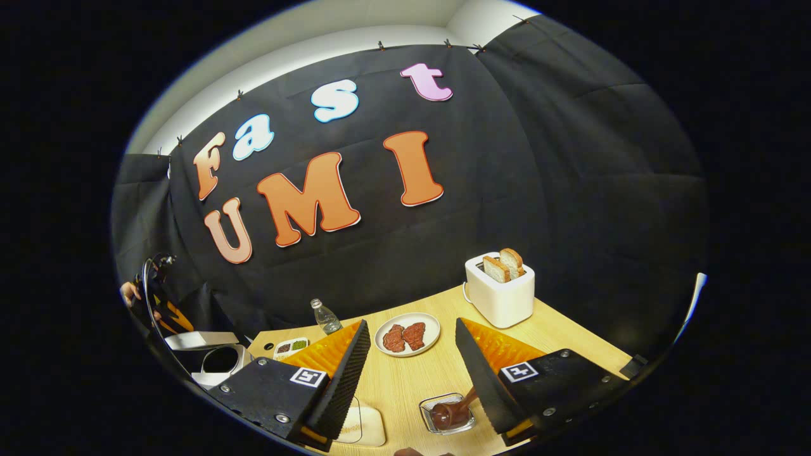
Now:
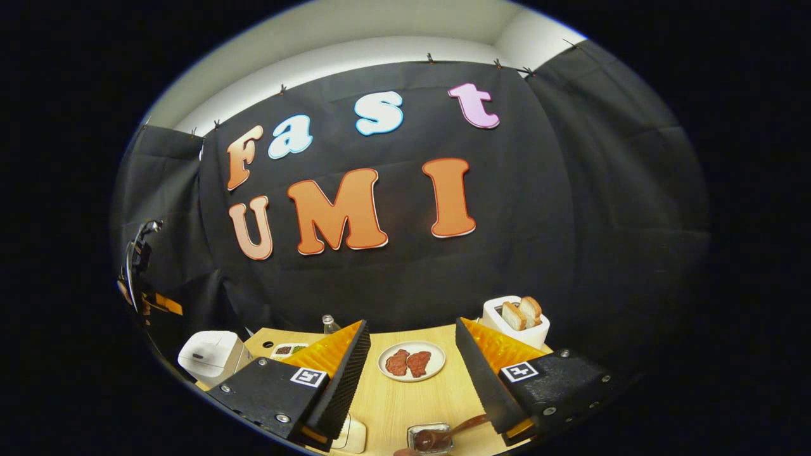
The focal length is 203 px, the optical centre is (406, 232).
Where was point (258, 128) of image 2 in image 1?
[220, 134]
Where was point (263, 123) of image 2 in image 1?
[224, 129]
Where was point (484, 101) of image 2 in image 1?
[436, 77]
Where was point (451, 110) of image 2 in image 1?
[405, 89]
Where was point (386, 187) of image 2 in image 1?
[350, 166]
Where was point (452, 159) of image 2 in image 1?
[411, 132]
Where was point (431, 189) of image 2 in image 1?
[394, 162]
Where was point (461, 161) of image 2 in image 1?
[420, 132]
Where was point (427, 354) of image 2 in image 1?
[421, 325]
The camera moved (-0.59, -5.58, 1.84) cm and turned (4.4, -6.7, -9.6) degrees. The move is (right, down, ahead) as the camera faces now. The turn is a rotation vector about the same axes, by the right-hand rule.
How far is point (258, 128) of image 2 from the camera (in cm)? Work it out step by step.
In image 1: (220, 134)
Lens distortion: too large to triangulate
Depth ≈ 67.0 cm
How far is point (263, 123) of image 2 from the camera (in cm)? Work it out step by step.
In image 1: (224, 129)
Lens distortion: too large to triangulate
Depth ≈ 66.4 cm
